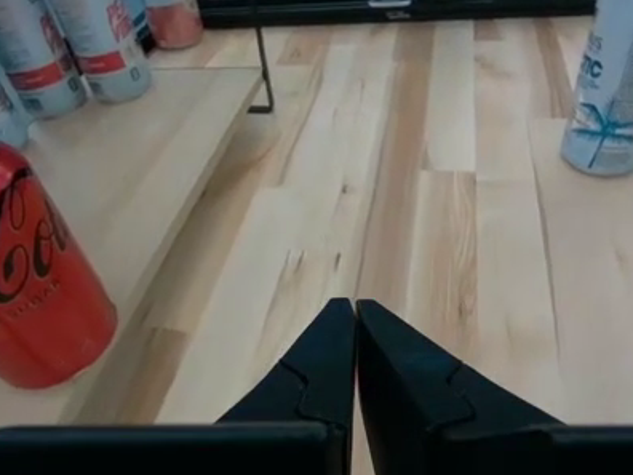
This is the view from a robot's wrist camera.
> What's the z-distance of point (75, 37) from the camera?
approximately 43.0 centimeters
> Q: distance between point (432, 351) and point (291, 96)?
approximately 49.7 centimeters
> So how far away from us is point (291, 96) in this picture?
approximately 54.6 centimeters
> Looking at this photo, is point (459, 279) or point (432, 351) farther from where the picture was taken?
point (459, 279)
> For this image, determine the depth of point (98, 215).
approximately 36.1 centimeters
> Can you tell if point (629, 418) is more than 20 centimeters away from the camera? Return a boolean.
true
